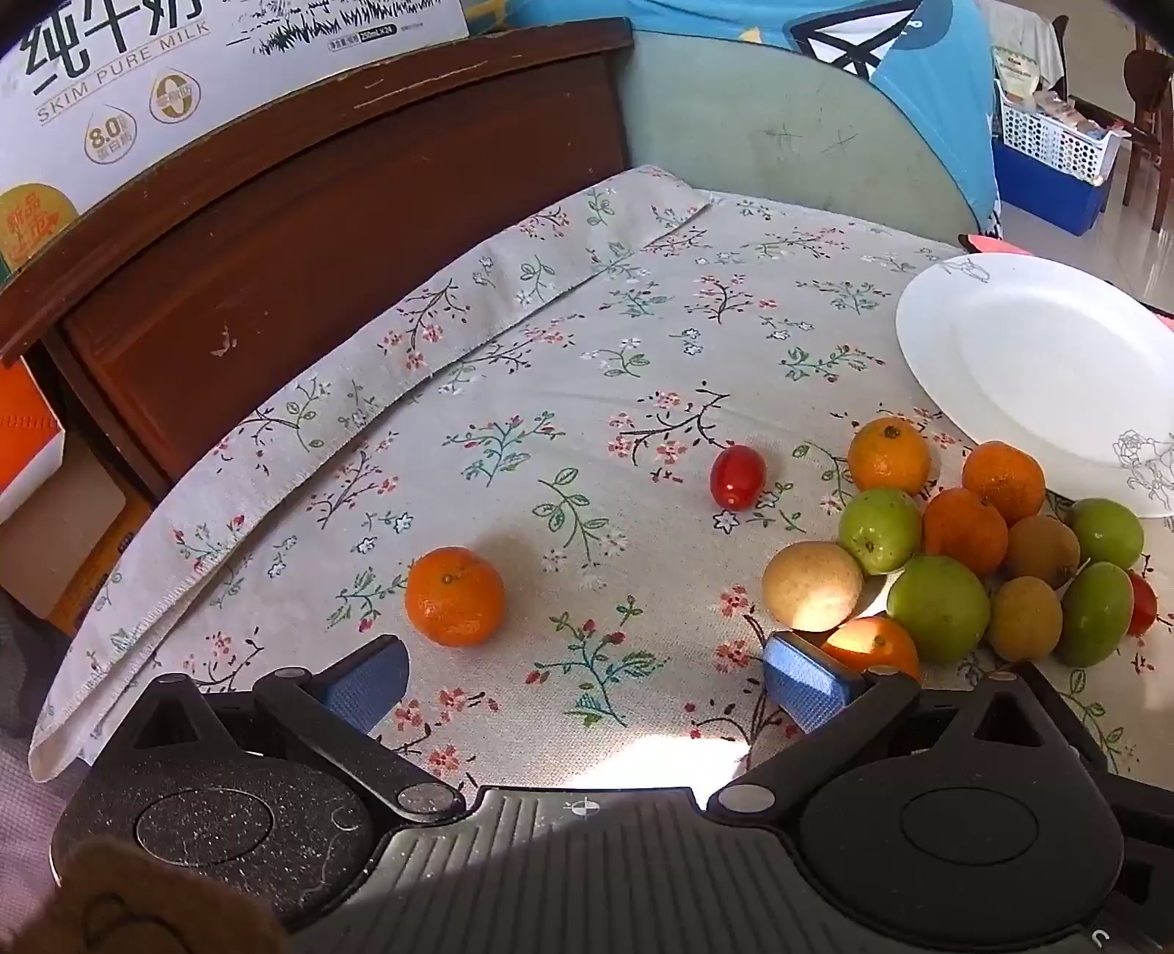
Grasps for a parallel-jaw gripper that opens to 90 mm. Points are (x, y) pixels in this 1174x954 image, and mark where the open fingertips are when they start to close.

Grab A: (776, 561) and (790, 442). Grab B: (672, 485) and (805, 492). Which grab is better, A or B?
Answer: B

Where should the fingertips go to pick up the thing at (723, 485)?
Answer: [[682, 490], [793, 495]]

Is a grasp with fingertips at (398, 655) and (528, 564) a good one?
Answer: Yes

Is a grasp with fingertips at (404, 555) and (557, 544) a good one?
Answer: No

